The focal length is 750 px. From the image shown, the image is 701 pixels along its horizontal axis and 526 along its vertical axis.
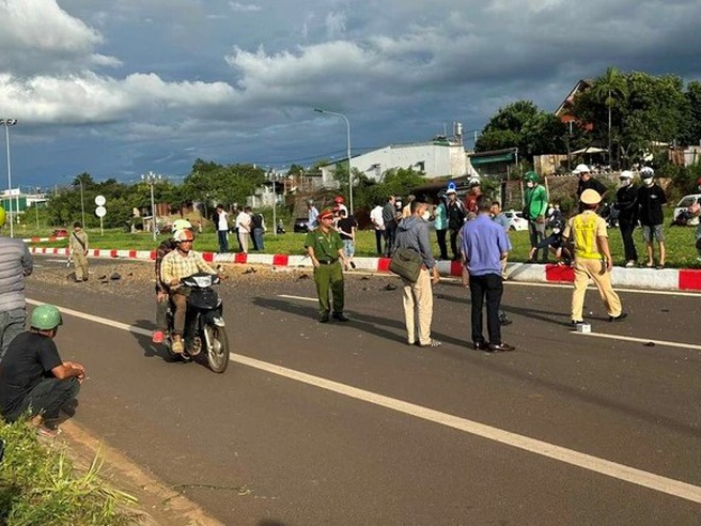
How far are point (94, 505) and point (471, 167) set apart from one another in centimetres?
6762

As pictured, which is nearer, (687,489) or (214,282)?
(687,489)

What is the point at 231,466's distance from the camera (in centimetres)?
515

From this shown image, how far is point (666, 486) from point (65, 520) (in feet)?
11.2

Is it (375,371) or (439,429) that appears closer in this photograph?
(439,429)

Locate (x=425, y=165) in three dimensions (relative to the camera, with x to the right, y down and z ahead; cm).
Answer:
(704, -913, 7036)

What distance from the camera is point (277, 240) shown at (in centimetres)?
3594

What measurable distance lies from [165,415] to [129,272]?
648 inches

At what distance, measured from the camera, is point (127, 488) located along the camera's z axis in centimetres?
477

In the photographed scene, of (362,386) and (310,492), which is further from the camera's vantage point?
(362,386)

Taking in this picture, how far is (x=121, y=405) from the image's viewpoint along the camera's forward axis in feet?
22.9

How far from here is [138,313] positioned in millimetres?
13021

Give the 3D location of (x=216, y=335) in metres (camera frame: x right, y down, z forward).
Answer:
(-1.44, 0.77, 8.05)

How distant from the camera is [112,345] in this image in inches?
397

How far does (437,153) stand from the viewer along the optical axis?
6956 cm

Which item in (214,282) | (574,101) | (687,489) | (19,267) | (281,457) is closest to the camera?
(687,489)

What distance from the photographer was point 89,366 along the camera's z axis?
8814mm

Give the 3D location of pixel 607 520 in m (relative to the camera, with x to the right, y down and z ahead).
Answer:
(1.38, 1.38, 4.05)

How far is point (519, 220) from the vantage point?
40910mm

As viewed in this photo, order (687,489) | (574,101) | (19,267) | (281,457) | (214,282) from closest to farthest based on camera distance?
(687,489)
(281,457)
(19,267)
(214,282)
(574,101)

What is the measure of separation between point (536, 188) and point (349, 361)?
765 centimetres

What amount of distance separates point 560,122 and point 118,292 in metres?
56.3

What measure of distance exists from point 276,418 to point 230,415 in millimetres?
437
